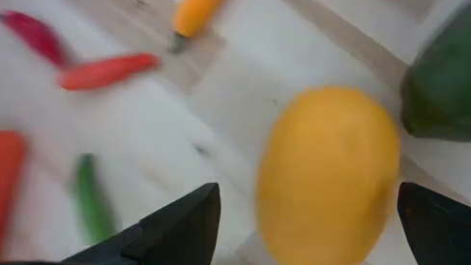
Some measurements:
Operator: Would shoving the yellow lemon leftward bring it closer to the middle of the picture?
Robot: yes
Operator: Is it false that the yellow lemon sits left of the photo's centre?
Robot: yes
